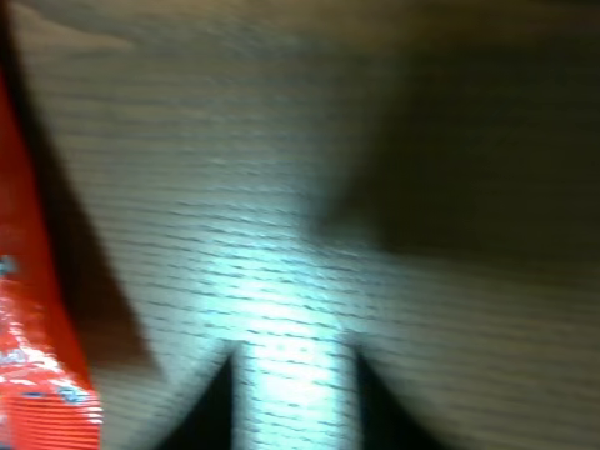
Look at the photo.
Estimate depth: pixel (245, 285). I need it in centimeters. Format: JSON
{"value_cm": 13.2}

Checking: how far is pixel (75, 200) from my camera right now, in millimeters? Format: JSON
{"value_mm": 134}

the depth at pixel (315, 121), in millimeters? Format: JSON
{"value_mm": 114}

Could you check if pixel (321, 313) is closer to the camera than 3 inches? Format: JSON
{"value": false}

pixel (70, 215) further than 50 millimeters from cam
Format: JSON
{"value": true}

